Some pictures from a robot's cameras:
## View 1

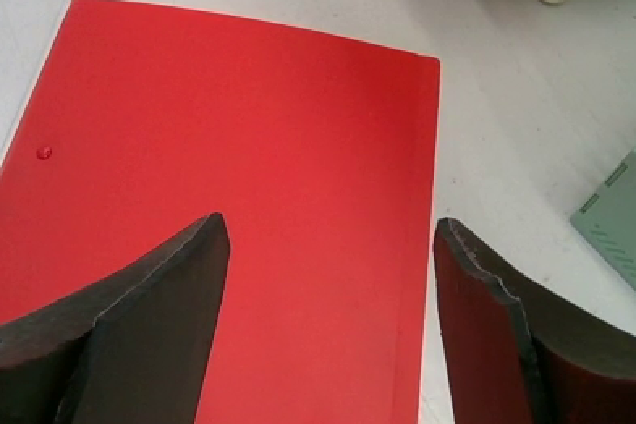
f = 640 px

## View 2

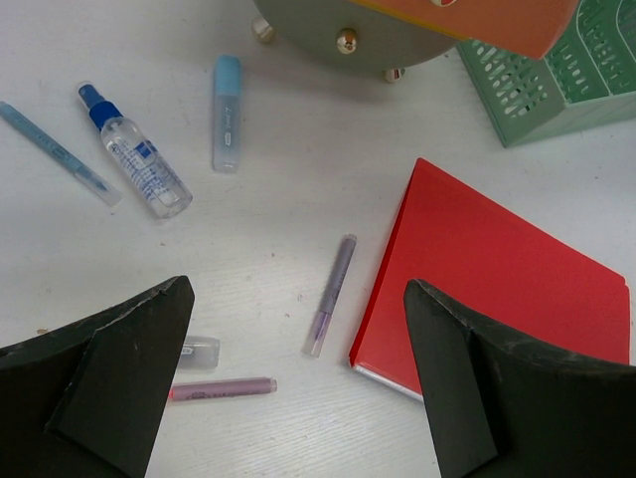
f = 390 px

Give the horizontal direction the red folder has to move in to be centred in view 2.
Left
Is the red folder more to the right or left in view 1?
Left
